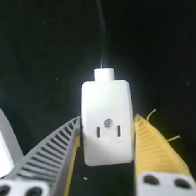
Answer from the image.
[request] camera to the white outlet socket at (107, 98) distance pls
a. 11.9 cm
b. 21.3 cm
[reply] a. 11.9 cm
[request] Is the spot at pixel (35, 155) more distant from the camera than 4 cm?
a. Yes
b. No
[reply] a. Yes
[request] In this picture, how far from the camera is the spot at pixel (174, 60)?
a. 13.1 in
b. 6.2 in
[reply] b. 6.2 in
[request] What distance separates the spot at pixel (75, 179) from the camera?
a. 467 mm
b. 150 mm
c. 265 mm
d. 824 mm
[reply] b. 150 mm
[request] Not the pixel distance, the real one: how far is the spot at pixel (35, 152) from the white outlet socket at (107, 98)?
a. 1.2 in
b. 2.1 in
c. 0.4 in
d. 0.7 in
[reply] b. 2.1 in
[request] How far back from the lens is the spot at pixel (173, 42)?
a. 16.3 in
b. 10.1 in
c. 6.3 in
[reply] c. 6.3 in
